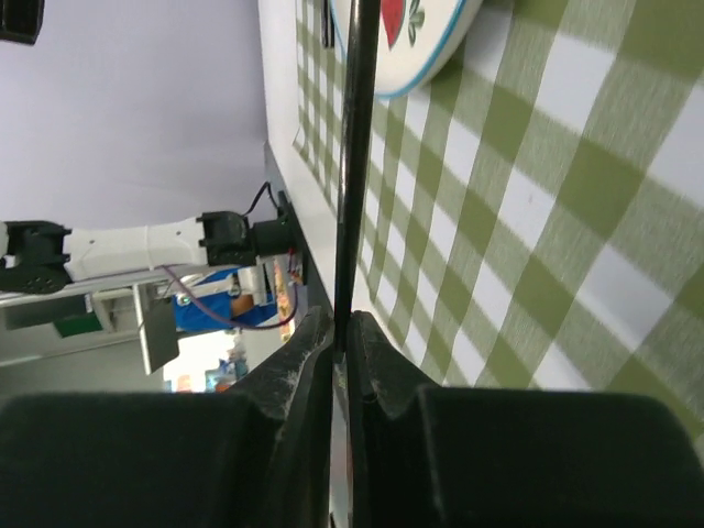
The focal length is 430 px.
range to the spot at pixel (130, 106): 806 mm
greater camera distance (the spot at pixel (202, 297), the spot at pixel (166, 239)): The spot at pixel (202, 297)
the spot at pixel (593, 452) camera depth: 30 mm
3D distance between the spot at pixel (130, 106) and the spot at pixel (202, 297): 1197 mm
